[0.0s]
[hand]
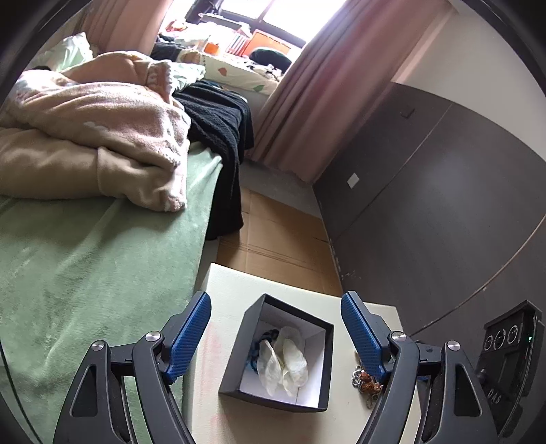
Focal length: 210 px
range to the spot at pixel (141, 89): 11 in
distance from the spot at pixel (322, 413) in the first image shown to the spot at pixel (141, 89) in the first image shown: 25 in
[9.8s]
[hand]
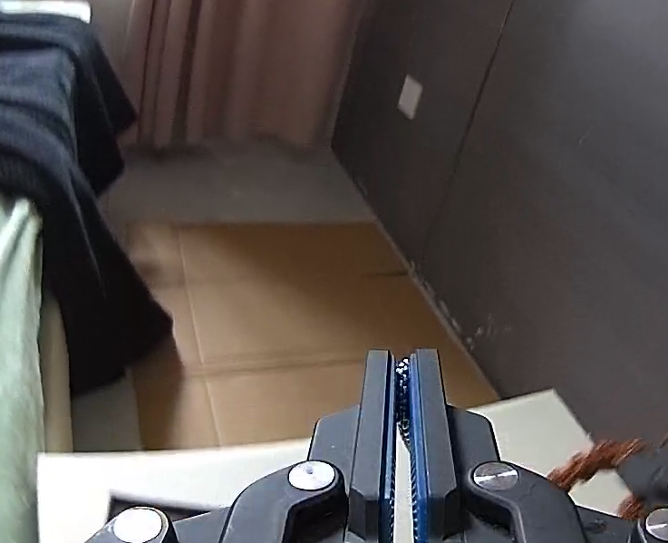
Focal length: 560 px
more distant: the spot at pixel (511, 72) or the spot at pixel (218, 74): The spot at pixel (218, 74)
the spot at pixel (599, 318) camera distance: 33 in
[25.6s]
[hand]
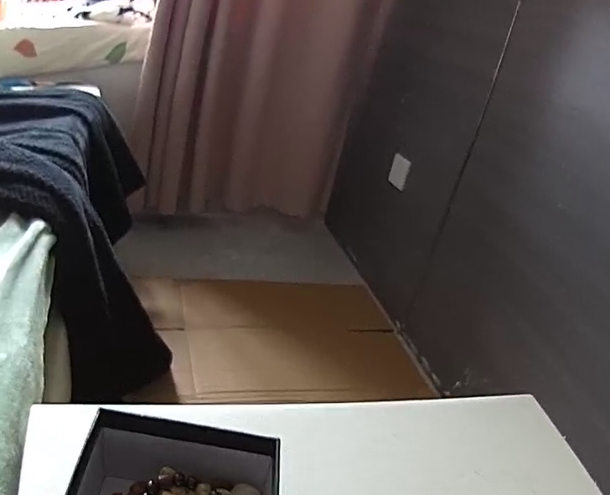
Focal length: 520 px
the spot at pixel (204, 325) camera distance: 48 in
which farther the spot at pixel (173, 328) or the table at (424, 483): The spot at pixel (173, 328)
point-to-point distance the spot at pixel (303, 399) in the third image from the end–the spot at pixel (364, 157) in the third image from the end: 55 in
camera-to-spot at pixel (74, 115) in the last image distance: 40 in
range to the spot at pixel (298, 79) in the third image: 62 in
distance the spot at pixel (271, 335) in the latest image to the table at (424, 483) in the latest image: 36 in
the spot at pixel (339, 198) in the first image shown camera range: 54 in
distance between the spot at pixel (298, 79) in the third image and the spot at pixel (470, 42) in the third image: 23 in
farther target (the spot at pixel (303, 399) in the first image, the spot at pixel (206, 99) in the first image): The spot at pixel (206, 99) in the first image
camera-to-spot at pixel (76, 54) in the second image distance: 37 in
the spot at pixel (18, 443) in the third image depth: 12 in
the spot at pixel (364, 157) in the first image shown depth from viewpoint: 49 in
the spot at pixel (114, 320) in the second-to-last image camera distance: 33 in
